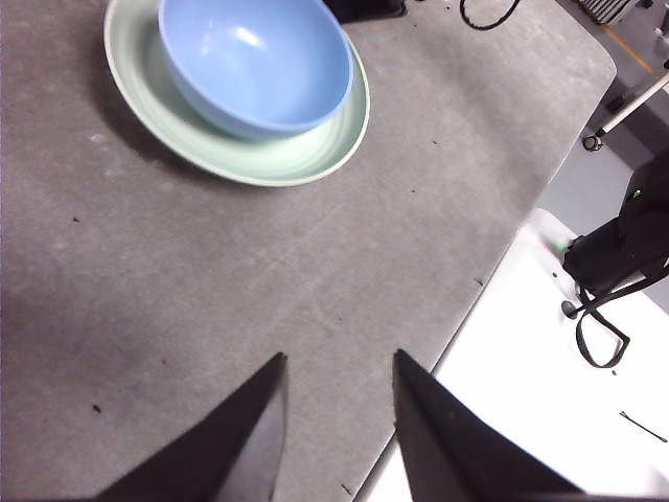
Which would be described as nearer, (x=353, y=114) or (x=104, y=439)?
(x=104, y=439)

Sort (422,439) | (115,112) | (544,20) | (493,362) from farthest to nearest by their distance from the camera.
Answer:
(544,20) → (493,362) → (115,112) → (422,439)

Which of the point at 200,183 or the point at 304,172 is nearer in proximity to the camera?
the point at 200,183

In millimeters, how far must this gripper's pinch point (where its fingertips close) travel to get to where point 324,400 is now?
216

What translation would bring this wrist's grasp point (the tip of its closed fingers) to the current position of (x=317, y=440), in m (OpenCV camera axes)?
(-0.017, 0.094, 0.188)

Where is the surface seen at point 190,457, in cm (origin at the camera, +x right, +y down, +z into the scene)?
(-2.4, 3.2, 7.5)

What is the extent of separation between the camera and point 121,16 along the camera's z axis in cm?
36.6

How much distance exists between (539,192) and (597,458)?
0.280 m

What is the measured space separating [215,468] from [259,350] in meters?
0.255

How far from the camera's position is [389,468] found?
32.4 centimetres

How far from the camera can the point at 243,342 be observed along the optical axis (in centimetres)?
32.0

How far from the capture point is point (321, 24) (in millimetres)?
414

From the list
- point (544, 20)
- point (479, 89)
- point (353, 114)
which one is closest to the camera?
point (353, 114)

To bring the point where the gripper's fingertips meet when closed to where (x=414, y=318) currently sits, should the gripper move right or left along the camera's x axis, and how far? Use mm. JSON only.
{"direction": "right", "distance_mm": 58}

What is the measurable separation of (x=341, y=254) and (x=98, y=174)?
18.6 centimetres

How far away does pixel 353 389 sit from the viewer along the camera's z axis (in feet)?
1.111

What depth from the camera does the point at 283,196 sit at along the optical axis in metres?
0.389

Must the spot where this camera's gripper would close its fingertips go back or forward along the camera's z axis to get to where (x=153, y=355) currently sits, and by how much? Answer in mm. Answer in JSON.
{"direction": "forward", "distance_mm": 169}

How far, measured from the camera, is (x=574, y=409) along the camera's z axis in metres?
0.416

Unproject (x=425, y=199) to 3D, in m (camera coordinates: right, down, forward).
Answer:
(0.081, -0.051, 0.460)

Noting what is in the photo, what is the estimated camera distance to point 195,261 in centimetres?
33.1

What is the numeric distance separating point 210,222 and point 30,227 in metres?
0.110

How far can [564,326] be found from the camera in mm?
460

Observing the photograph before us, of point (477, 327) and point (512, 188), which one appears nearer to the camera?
point (477, 327)

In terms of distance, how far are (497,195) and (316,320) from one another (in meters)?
0.268

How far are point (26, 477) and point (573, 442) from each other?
0.390 metres

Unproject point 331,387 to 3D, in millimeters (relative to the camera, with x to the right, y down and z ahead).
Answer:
(-7, 95, 333)
